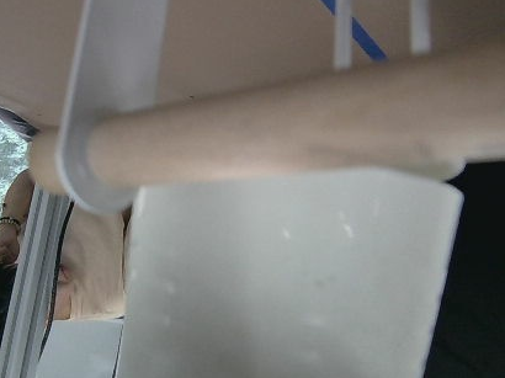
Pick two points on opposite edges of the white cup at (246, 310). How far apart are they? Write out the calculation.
Actual size ≈ 6.4 cm
Edges: (127, 310), (437, 310)
Apparent size = 437 − 127 = 310 px
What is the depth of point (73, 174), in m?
0.098
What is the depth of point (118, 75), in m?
0.109
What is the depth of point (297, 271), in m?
0.101
